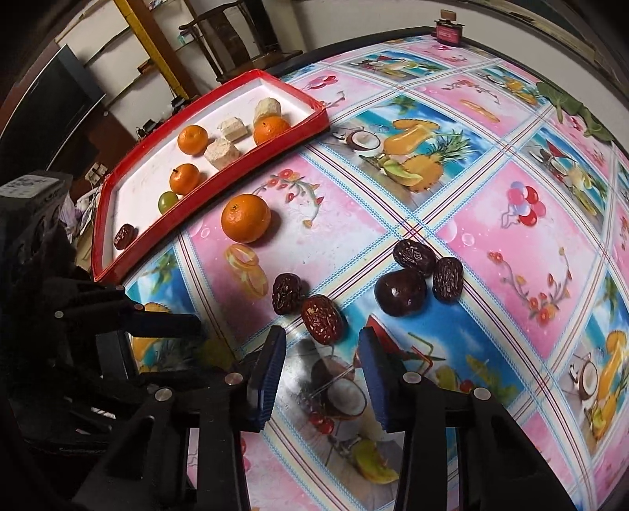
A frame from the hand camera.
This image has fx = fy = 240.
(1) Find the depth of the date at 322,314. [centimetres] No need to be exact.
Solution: 13 cm
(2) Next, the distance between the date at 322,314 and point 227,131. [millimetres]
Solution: 213 mm
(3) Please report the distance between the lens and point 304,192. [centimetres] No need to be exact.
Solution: 19 cm
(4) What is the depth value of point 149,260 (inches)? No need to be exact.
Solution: 8 in
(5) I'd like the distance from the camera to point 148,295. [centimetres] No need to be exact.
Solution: 19 cm
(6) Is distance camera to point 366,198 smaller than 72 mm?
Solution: Nope
